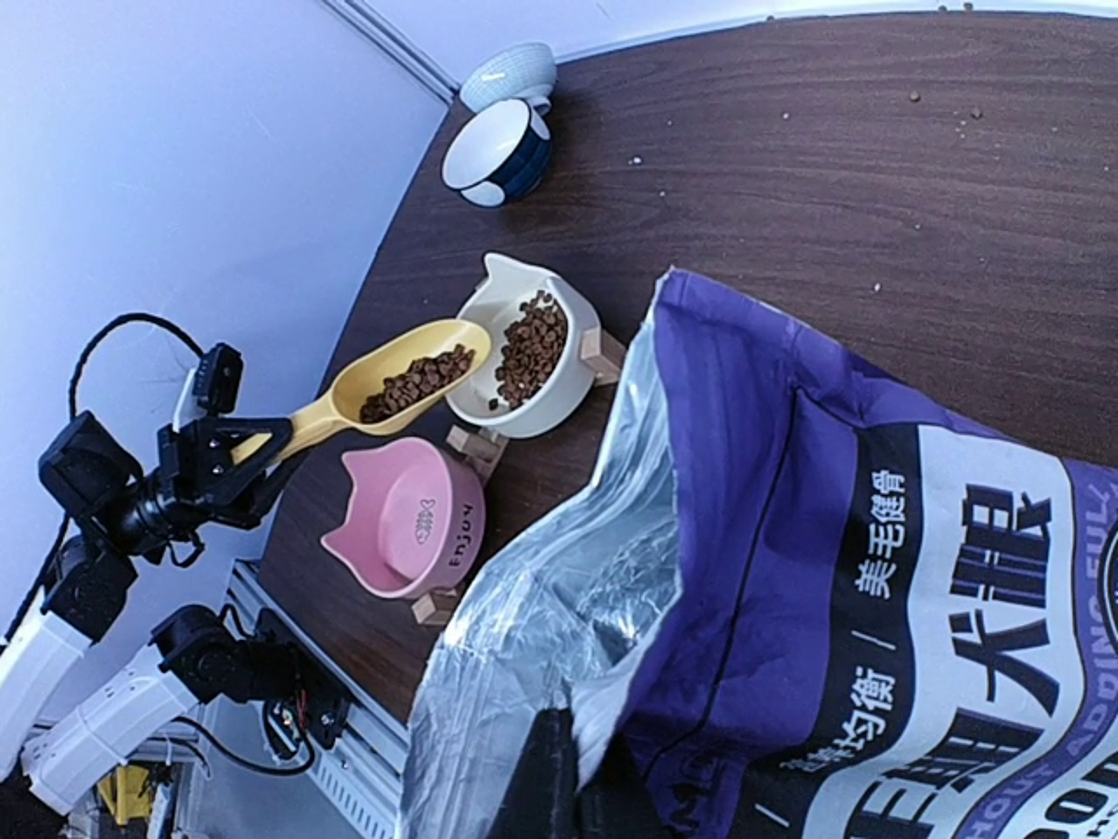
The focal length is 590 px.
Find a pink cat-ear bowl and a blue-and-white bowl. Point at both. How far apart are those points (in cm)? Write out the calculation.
Pink cat-ear bowl: at (409, 533), depth ~ 46.7 cm
Blue-and-white bowl: at (498, 156), depth ~ 50.8 cm
Difference in the image plane ~ 34.1 cm
Depth difference = 50.8 - 46.7 = 4.1 cm
Distance = sqrt(difference in the image plane**2 + depth difference**2) = sqrt(34.1**2 + 4.1**2) = 34.3 cm
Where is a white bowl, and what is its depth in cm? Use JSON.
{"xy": [521, 70], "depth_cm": 53.8}
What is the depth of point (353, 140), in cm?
70.5
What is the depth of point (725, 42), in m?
0.481
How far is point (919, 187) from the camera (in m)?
0.333
